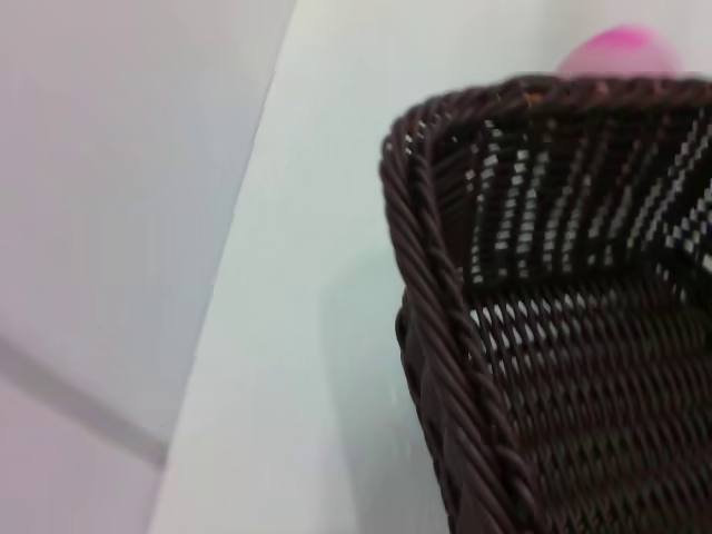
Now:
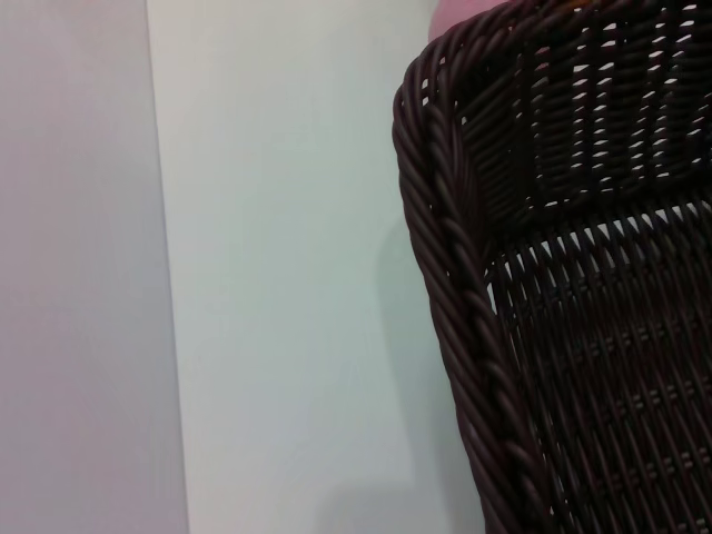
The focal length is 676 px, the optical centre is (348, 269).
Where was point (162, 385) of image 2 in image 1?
[196, 304]
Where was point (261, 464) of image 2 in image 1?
[259, 403]
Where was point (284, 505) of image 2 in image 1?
[266, 445]
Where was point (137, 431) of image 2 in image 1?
[164, 331]
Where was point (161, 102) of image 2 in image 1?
[277, 71]
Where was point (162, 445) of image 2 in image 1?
[178, 355]
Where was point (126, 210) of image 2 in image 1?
[217, 146]
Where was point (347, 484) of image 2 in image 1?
[329, 447]
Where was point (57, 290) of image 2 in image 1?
[145, 184]
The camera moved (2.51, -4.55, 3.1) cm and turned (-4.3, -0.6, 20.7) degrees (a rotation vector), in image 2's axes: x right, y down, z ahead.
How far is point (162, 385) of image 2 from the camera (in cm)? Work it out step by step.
In image 1: (196, 304)
Lens distortion: small
Corrected for the turn = (196, 304) rotated by (4.3, 0.6, -20.7) degrees = (217, 304)
Disparity in y = 304 - 385 = -81 px
Pixels from centre = 304 - 269 = 35 px
Depth = (focal length × move down - pixels from centre × move ahead) / disparity = (676 × (-4.55) - 35 × 3.1) / (-81) = (-3075.8 - 108.5) / (-81) = -3184.3 / (-81) = 39.3 cm
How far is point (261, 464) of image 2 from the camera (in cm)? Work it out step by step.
In image 1: (259, 403)
Lens distortion: small
Corrected for the turn = (259, 403) rotated by (4.3, 0.6, -20.7) degrees = (311, 373)
Disparity in y = 373 - 464 = -91 px
Pixels from centre = 373 - 269 = 104 px
Depth = (focal length × move down - pixels from centre × move ahead) / disparity = (676 × (-4.55) - 104 × 3.1) / (-91) = (-3075.8 - 322.4) / (-91) = -3398.2 / (-91) = 37.3 cm
